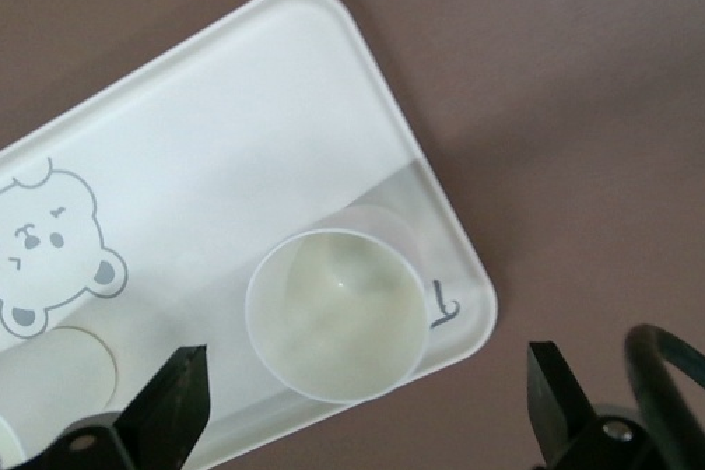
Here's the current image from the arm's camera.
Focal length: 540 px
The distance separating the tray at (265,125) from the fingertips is 167 millimetres.
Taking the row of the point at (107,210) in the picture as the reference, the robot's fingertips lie below it.
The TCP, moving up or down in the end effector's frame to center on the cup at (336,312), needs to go 46 millimetres down.
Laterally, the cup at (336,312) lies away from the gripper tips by 26 millimetres left.
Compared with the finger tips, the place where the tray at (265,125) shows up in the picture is higher.
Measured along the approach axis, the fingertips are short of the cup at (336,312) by 137 millimetres.
